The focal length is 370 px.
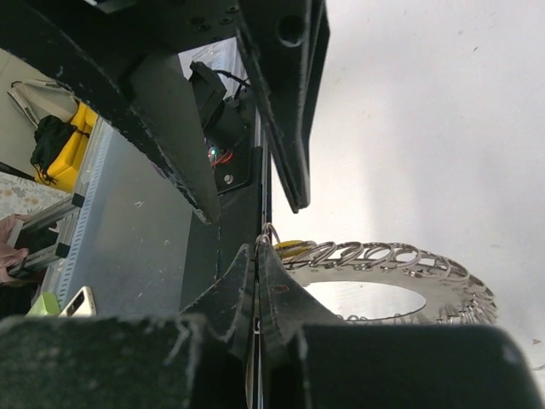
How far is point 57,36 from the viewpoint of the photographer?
95 mm

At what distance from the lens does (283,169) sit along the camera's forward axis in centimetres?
14.2

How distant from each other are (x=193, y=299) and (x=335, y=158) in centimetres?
26.2

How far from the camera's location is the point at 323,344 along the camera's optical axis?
0.032 m

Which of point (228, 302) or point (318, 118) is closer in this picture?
point (228, 302)

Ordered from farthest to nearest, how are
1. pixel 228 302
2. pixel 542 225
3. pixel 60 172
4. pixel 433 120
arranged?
1. pixel 60 172
2. pixel 433 120
3. pixel 542 225
4. pixel 228 302

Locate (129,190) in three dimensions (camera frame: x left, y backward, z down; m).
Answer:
(0.287, -0.725, -0.028)

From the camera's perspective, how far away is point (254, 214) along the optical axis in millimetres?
493

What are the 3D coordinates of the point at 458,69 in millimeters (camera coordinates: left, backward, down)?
(-204, -408, -148)

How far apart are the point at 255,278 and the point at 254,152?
1.475ft

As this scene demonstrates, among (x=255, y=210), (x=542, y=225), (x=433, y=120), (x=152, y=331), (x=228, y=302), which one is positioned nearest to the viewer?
(x=152, y=331)

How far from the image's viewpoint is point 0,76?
2389 mm

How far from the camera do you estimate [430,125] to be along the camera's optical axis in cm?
39.8

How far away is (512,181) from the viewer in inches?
12.88

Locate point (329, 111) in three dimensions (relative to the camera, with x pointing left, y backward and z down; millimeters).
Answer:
(-76, -494, -124)

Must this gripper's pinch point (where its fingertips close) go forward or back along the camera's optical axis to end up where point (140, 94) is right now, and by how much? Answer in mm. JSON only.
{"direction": "back", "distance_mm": 23}

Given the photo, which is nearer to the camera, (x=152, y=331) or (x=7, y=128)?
(x=152, y=331)

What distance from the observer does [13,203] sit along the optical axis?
2178 millimetres

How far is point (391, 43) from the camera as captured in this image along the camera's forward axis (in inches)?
19.05

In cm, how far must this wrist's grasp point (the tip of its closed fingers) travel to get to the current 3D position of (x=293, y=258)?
1.8

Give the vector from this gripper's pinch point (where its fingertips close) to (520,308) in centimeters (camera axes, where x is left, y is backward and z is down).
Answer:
(-19.6, -13.6, 6.0)

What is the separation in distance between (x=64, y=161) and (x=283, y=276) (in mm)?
2437

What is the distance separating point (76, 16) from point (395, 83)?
416 millimetres

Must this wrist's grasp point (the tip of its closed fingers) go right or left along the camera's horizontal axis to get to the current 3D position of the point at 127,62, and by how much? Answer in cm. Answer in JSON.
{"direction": "left", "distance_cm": 4.3}

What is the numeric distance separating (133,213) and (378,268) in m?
0.609

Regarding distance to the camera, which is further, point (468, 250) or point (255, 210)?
point (255, 210)

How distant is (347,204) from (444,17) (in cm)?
26.0
